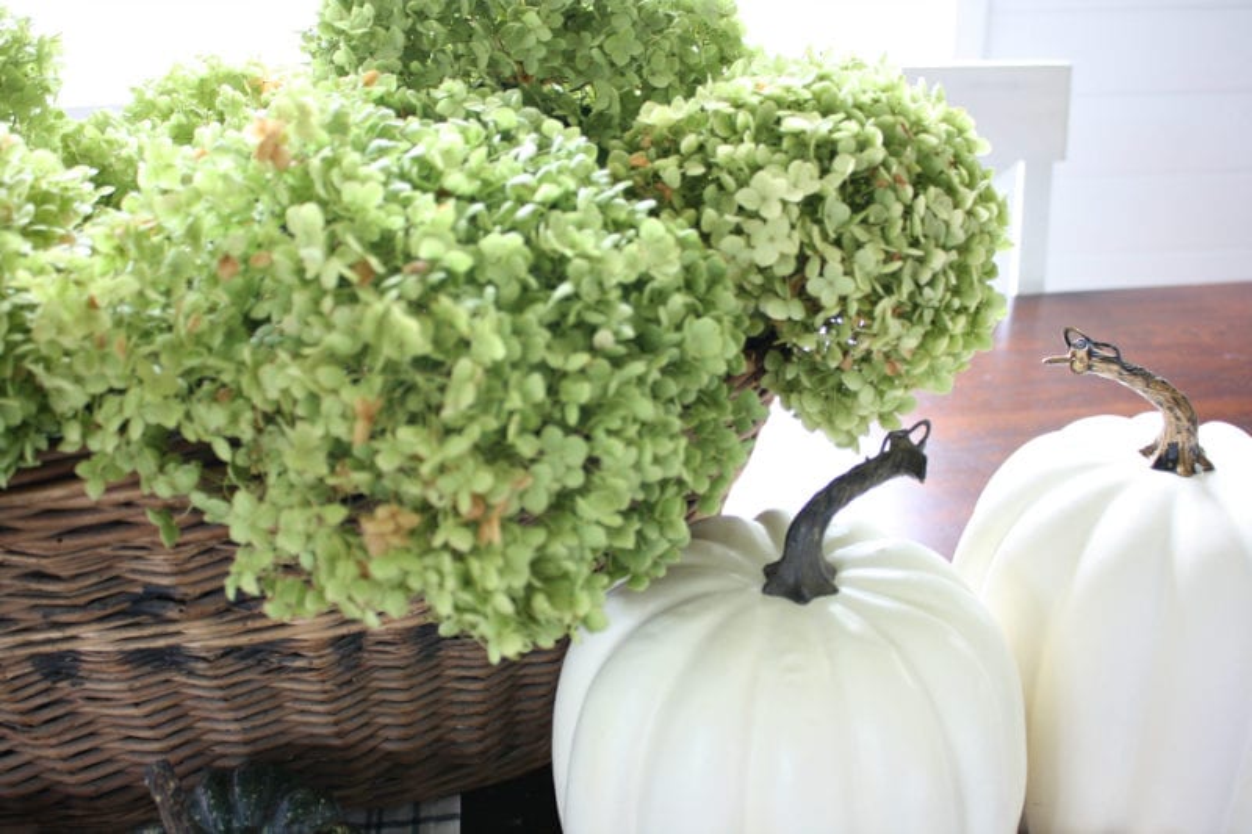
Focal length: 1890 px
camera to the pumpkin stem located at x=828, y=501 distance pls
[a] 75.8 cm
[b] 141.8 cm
[a]
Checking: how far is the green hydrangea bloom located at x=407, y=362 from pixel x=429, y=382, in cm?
1.0 cm
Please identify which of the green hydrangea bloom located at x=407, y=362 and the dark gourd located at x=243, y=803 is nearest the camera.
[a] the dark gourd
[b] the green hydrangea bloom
[b]
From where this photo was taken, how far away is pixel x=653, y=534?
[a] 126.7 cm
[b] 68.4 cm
[b]
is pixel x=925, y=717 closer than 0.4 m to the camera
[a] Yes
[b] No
[b]
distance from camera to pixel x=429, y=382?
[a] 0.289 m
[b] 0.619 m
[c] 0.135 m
[b]
